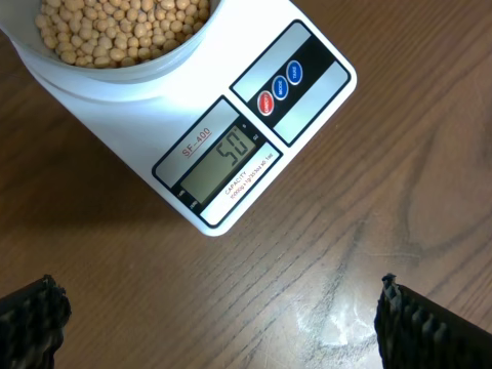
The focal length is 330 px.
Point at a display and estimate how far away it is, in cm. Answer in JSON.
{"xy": [235, 148], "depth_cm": 21.4}
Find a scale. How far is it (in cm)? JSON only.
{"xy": [209, 126], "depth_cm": 21.2}
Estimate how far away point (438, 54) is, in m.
0.25
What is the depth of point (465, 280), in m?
0.24
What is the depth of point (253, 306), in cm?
22.5
